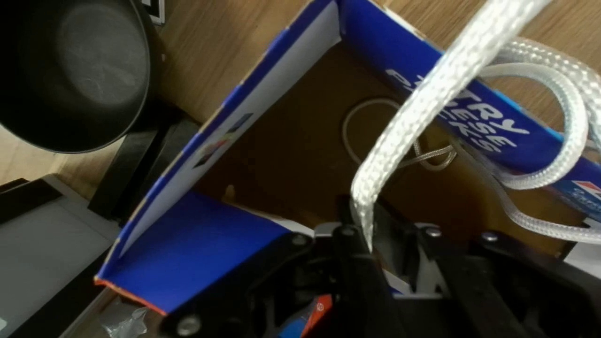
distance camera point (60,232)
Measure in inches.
Measured from the camera, point (60,232) is 13.3 in away.
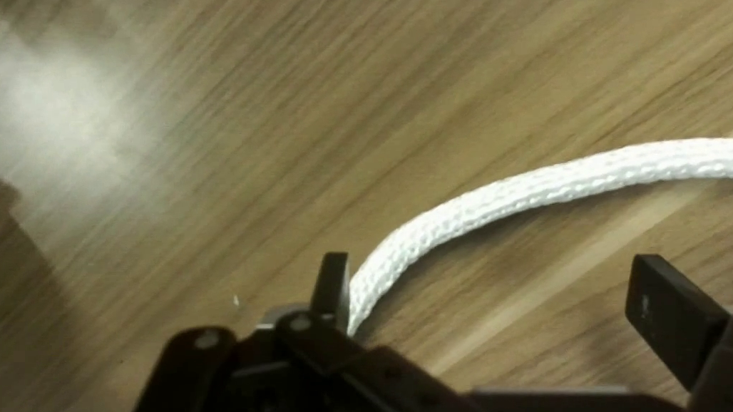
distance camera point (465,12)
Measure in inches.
Measured from the camera, point (465,12) is 7.3 in away.
